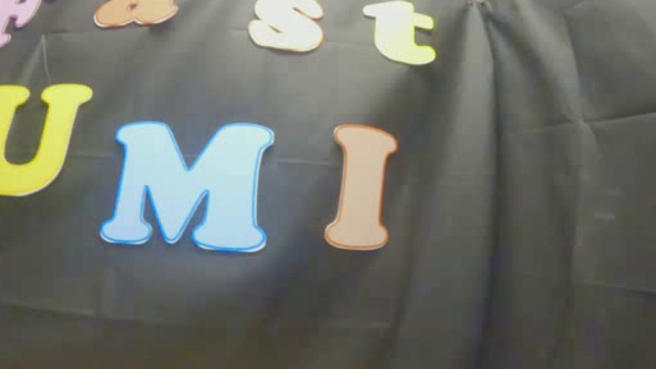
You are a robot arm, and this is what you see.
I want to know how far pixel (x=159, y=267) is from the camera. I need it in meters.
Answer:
about 0.749 m
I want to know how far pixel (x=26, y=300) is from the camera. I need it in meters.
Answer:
about 0.653 m
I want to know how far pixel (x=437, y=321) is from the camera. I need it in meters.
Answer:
about 0.833 m
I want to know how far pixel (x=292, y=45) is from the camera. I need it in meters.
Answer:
about 0.981 m
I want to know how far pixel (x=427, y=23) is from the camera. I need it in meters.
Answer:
about 1.113 m
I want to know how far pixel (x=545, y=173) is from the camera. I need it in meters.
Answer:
about 0.839 m
